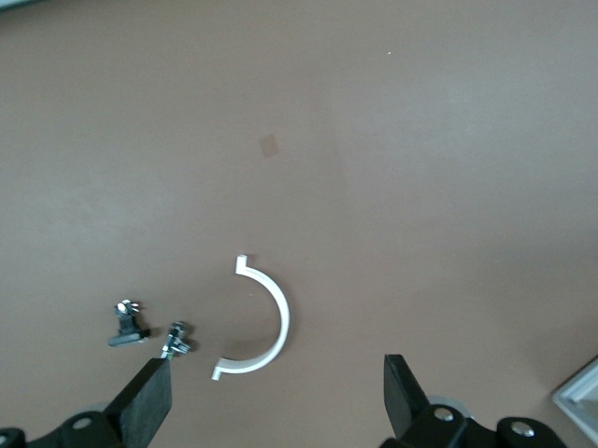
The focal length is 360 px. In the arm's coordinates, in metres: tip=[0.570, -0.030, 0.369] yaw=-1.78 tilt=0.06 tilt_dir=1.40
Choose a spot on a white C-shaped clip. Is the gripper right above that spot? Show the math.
White C-shaped clip: at (225, 366)
Going straight down, the gripper lands at: (311, 246)
Offset right in the picture ≈ -0.134 m
Offset up in the picture ≈ -0.179 m
Picture right, in the arm's axes = (cos(yaw), sin(yaw)) = (cos(-1.78), sin(-1.78)) = (-0.208, -0.978)
Picture up, in the arm's axes = (-sin(yaw), cos(yaw)) = (0.978, -0.208)
Move = offset right * picture right + offset up * picture up = -0.134 * (-0.208, -0.978) + (-0.179) * (0.978, -0.208) = (-0.147, 0.168) m
New position = tip + move = (0.570, -0.030) + (-0.147, 0.168) = (0.423, 0.138) m
Length of the move = sqrt((-0.147)^2 + 0.168^2) = 0.223 m
Lined up (within 0.02 m)? 0.223 >= 0.02, so no
